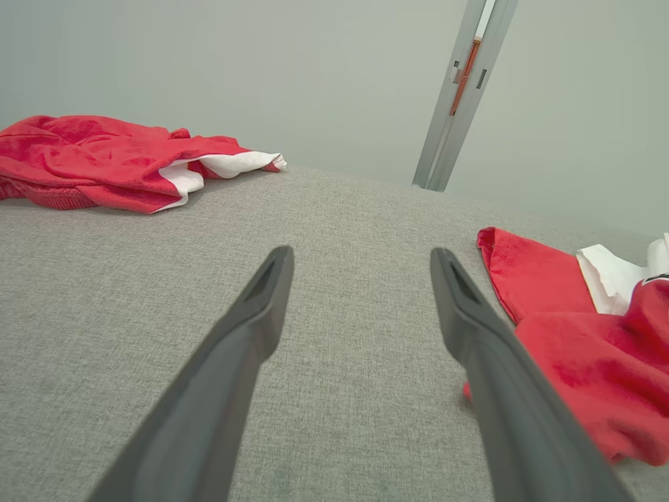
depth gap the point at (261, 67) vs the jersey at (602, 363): 18 inches
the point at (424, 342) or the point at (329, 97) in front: the point at (424, 342)
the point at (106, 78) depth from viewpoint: 27 inches
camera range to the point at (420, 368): 8 inches
